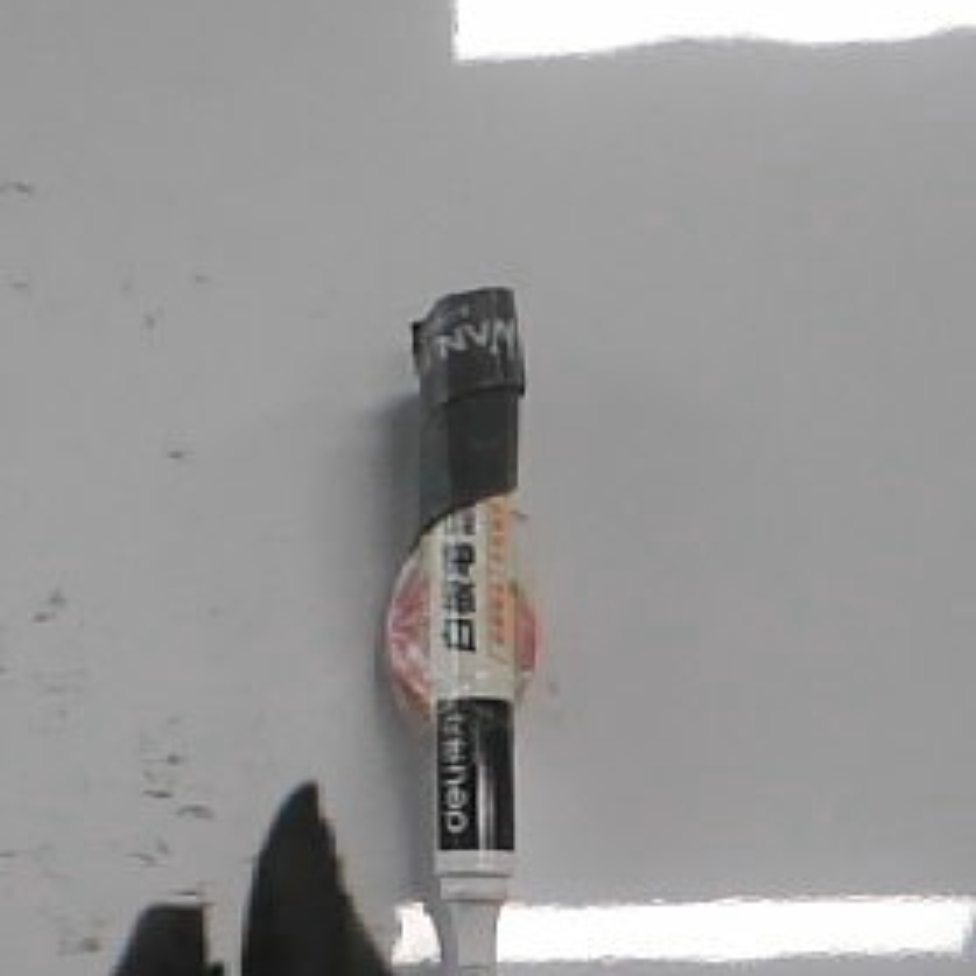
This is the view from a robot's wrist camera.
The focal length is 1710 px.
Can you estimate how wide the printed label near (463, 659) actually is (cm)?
1.5 cm, roughly.

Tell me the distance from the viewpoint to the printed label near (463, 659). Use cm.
I'd estimate 31.1 cm.

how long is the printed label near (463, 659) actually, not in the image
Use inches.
Approximately 1.4 in.

